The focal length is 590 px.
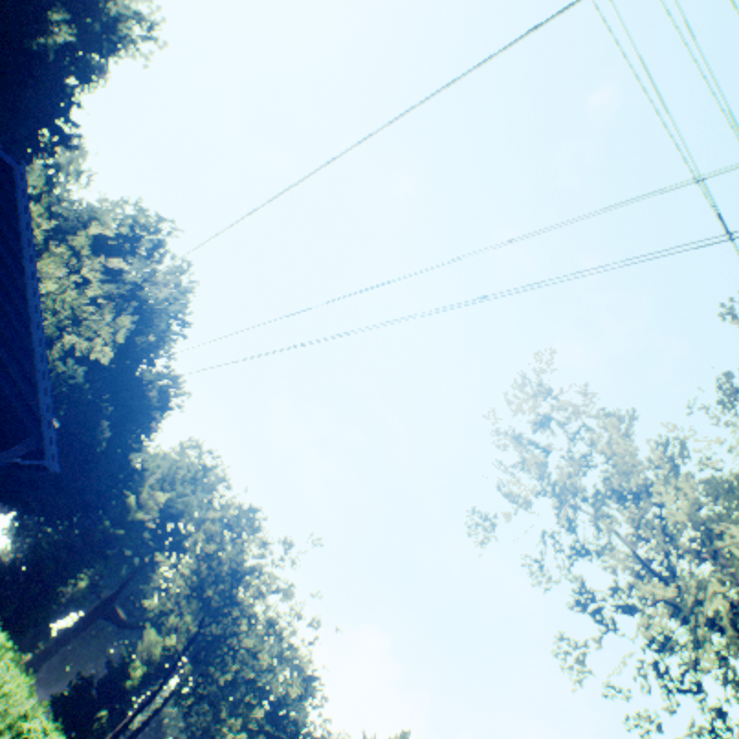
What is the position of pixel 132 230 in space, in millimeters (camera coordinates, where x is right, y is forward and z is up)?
(-28491, 72057, 17455)

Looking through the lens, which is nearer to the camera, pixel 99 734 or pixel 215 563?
pixel 99 734

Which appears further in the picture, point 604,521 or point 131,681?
point 131,681

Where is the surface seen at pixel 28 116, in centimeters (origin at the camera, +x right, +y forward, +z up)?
(-2711, 4703, 2055)

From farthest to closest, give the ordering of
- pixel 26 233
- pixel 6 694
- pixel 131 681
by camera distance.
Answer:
1. pixel 131 681
2. pixel 6 694
3. pixel 26 233

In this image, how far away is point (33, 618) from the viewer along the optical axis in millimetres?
72937

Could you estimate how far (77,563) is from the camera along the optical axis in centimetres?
7772

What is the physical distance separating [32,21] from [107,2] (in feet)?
67.5

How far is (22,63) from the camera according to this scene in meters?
42.8

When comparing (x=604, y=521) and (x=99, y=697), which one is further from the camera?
(x=99, y=697)

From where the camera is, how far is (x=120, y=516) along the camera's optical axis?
83.1m

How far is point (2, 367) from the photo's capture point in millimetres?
11934

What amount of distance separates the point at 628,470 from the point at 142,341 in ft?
198

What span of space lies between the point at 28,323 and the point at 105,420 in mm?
46057

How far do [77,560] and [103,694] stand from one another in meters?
15.7

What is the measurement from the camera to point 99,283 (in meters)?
61.6

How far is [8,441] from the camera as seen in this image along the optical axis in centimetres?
1482

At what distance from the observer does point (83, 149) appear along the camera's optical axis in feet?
247

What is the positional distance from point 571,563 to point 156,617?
82068 mm

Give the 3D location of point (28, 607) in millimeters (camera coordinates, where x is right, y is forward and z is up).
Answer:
(-38873, 73736, -26697)

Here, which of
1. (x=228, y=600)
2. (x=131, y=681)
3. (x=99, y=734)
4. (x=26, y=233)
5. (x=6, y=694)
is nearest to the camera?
(x=26, y=233)

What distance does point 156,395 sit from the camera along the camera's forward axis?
67344mm

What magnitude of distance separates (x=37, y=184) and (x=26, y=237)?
68.0 m
